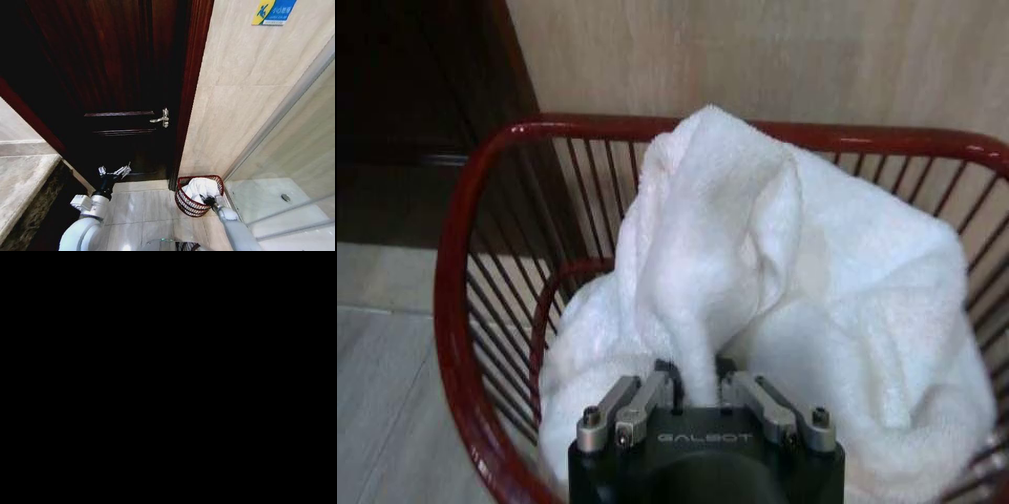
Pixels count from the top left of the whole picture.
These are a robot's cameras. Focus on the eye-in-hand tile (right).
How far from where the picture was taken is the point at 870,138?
9.69 inches

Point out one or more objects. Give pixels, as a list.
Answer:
- hamper [505,306]
